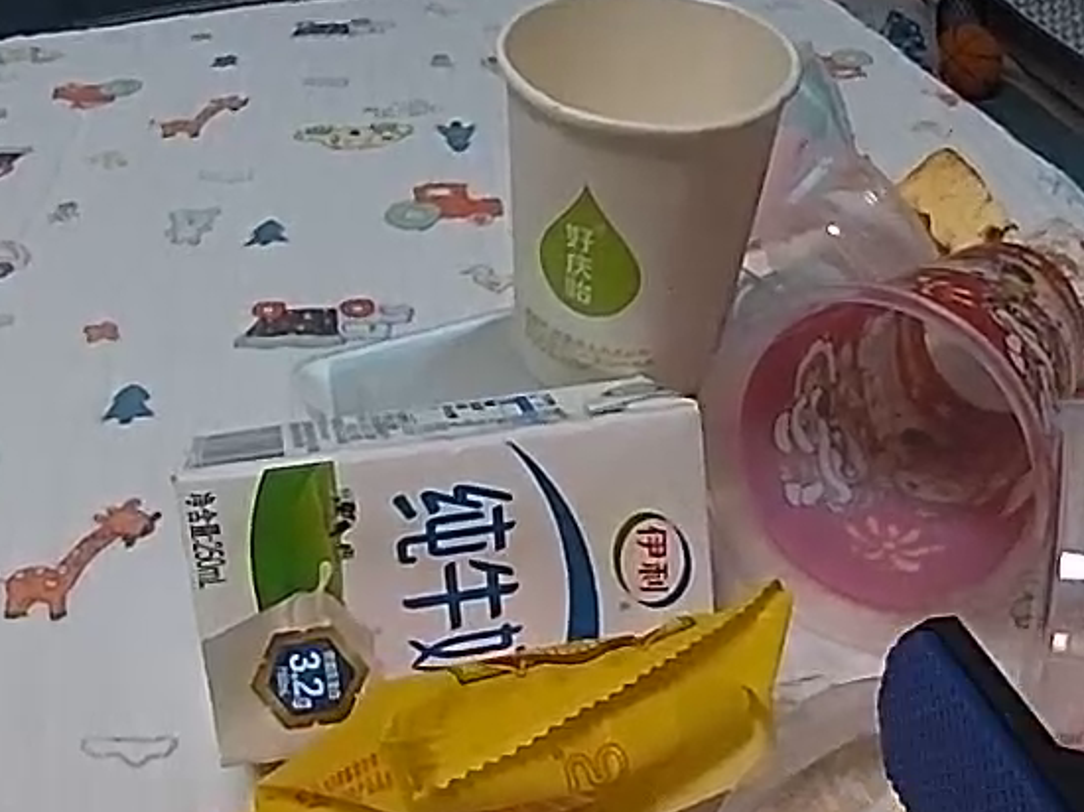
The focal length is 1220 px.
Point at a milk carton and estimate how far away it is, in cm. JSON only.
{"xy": [440, 564], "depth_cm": 23.5}
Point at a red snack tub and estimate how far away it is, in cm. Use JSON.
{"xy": [895, 448], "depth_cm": 32.2}
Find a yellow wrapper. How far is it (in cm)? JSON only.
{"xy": [541, 745], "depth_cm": 17.7}
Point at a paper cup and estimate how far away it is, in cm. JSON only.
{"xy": [641, 172], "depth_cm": 23.8}
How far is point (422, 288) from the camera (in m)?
0.418
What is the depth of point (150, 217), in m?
0.472
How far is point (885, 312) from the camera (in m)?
0.282
